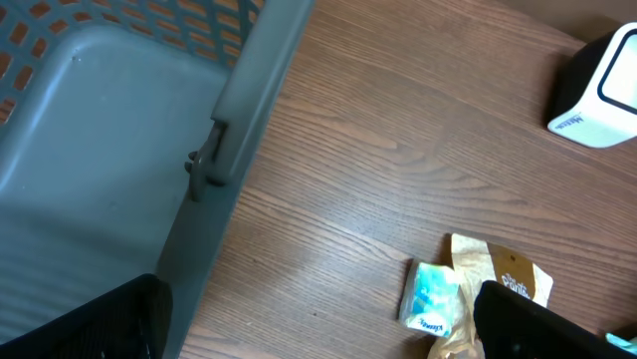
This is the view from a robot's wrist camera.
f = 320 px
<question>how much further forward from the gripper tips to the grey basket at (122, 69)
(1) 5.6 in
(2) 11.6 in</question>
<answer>2</answer>
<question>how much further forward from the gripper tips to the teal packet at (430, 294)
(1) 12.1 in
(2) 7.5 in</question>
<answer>2</answer>
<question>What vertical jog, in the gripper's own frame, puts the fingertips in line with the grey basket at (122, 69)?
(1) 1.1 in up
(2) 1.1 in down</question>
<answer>1</answer>
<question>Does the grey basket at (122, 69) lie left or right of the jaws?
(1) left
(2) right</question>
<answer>1</answer>
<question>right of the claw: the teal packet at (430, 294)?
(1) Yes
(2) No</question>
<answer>1</answer>
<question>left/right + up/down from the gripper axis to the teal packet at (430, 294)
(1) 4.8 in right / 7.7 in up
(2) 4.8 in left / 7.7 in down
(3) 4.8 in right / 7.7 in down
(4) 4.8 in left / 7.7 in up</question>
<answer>3</answer>
